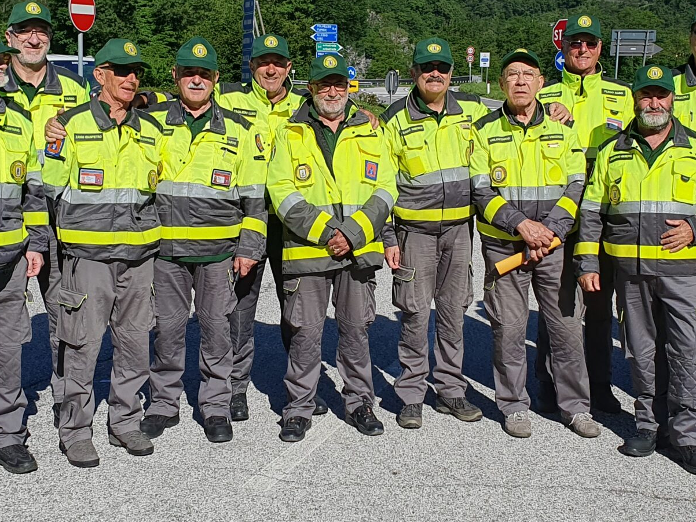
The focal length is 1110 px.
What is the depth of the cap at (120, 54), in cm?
466.0
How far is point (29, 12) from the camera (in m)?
4.87
